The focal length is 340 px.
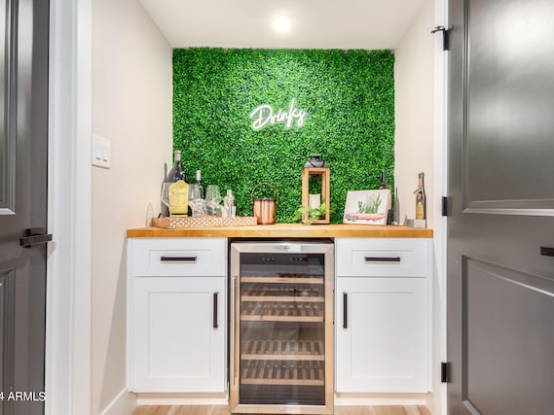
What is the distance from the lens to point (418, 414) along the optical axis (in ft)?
5.76

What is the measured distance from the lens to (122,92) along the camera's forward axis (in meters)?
1.78

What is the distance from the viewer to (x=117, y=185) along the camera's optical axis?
1.72 metres

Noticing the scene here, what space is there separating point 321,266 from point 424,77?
3.95 feet

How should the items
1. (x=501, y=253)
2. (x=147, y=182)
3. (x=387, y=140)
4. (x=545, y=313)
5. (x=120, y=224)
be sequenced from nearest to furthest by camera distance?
(x=545, y=313)
(x=501, y=253)
(x=120, y=224)
(x=147, y=182)
(x=387, y=140)

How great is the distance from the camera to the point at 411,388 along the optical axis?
177cm

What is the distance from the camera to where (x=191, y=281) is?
5.97 ft

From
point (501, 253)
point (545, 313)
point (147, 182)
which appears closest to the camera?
point (545, 313)

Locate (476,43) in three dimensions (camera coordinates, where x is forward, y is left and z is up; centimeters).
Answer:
(136, -82, 67)

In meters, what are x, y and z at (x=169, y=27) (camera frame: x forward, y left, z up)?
(2.24, 0.69, 1.17)

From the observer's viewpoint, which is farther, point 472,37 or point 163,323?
point 163,323

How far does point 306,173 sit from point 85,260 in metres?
1.42

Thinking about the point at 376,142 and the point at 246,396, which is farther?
the point at 376,142

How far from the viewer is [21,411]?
4.14ft

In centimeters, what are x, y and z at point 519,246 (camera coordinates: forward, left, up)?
(111, -81, -13)

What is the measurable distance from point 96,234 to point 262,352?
3.38ft

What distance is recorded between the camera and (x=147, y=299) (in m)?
1.82

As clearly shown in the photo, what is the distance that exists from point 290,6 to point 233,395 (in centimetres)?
218

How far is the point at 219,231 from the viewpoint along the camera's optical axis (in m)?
1.82

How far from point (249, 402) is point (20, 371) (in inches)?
41.6

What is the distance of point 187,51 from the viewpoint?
2.51 metres

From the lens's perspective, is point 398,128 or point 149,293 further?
point 398,128

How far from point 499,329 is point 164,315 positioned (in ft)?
5.06
